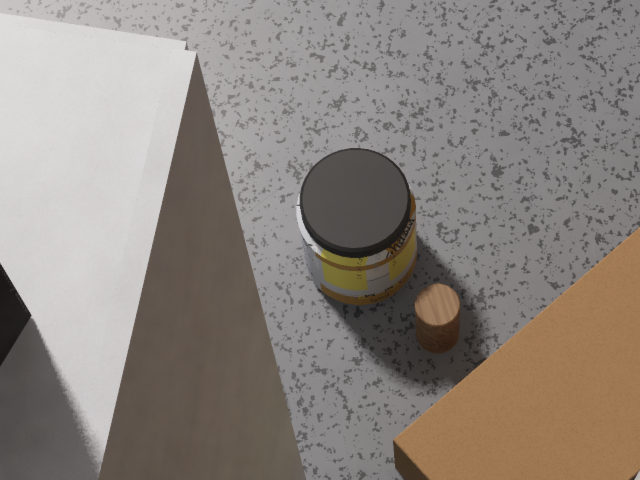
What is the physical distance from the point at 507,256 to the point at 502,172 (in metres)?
0.060

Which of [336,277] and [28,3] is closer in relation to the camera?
[336,277]

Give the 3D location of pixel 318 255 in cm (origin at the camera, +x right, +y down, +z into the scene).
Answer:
(-0.1, 1.0, 129.1)

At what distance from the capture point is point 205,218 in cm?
78.7

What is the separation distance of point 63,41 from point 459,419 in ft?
1.945

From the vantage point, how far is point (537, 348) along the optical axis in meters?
1.271

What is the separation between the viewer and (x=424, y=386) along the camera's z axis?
1.342 m

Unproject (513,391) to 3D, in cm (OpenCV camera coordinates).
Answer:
(11.7, 9.2, 126.3)

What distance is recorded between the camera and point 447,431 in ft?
4.122

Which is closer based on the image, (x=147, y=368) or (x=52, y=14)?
(x=147, y=368)

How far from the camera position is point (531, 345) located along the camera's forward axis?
4.173ft

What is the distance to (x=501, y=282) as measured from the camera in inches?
53.66

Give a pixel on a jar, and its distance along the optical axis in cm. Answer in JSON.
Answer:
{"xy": [357, 226], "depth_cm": 127.2}

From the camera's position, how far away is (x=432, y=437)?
125.5 centimetres

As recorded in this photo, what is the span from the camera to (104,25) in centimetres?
144.2

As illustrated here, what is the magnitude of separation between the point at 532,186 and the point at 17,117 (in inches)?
28.22

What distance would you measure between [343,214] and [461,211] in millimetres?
133
